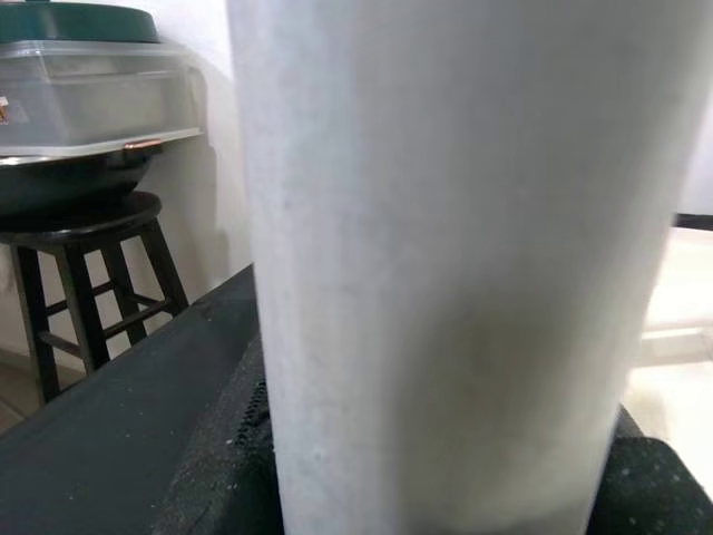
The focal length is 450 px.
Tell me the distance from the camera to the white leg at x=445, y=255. Somewhere near 4.6 cm.
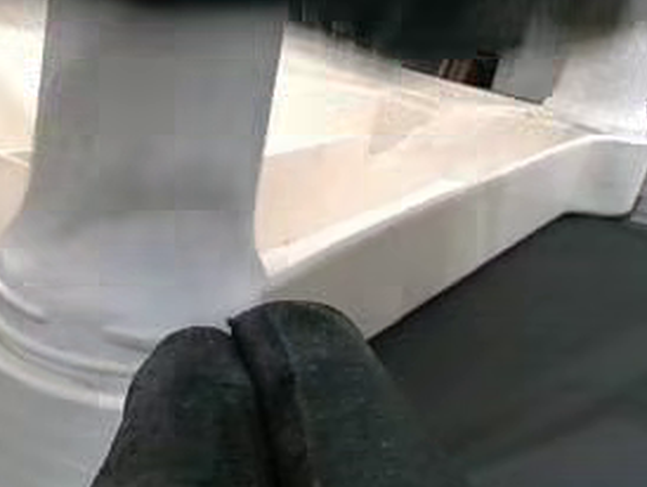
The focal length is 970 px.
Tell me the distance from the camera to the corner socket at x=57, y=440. Somewhere near 14.6 cm.
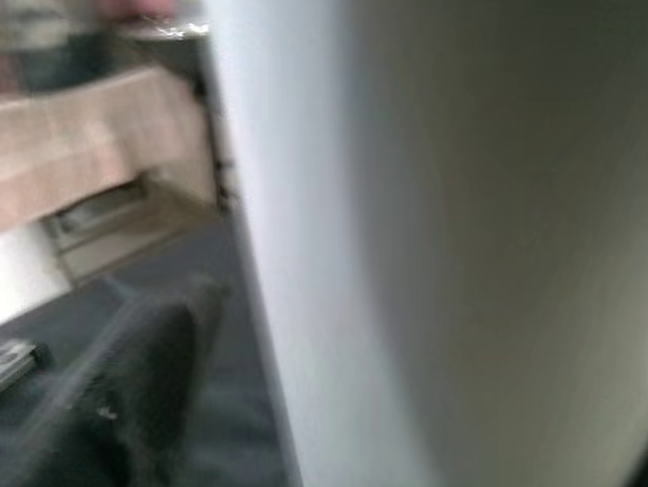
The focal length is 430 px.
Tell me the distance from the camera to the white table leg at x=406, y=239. Somewhere near 4.0 cm.
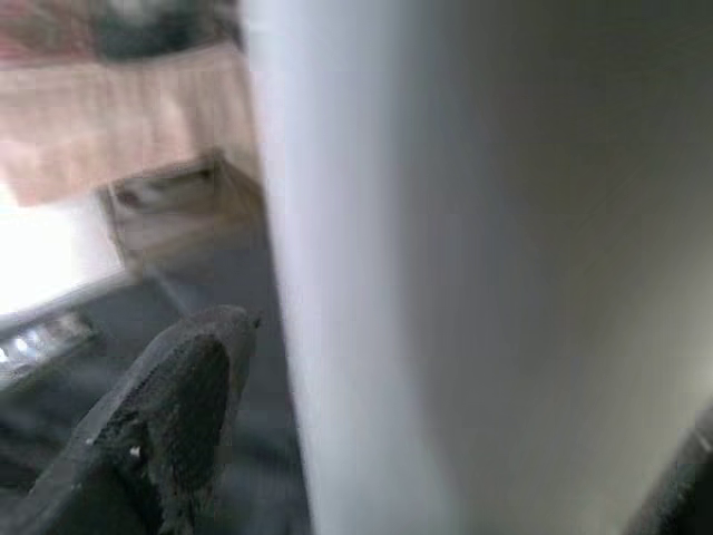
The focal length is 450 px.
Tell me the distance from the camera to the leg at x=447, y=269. Somewhere near 6.0 cm.
